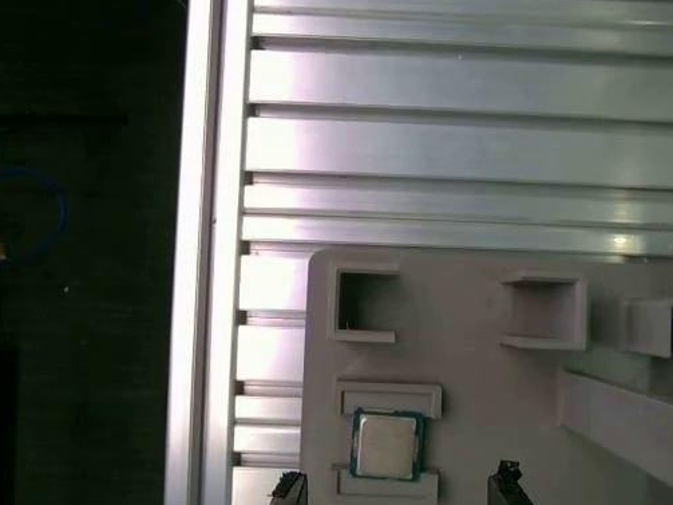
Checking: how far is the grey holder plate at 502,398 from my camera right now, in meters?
Depth: 0.29 m.
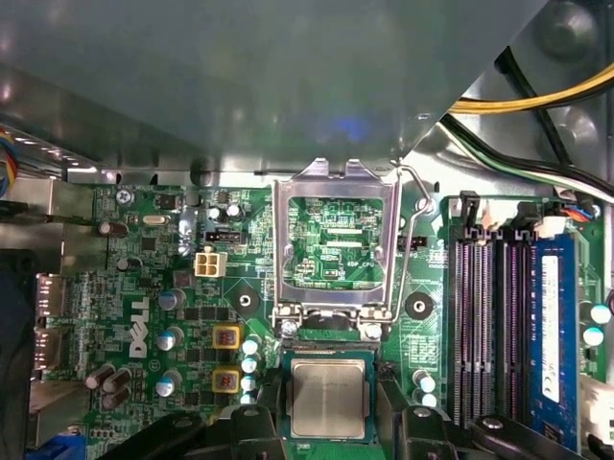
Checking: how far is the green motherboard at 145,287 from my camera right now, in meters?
Depth: 0.17 m.
